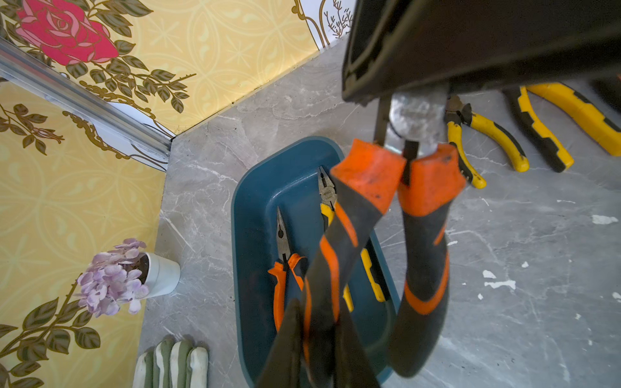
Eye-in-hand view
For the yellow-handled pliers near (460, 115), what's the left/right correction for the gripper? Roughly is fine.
0.18 m to the right
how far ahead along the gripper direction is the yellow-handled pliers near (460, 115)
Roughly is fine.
0.21 m
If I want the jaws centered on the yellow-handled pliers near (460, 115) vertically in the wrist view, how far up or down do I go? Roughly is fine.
0.04 m up
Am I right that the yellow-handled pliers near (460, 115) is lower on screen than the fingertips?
no
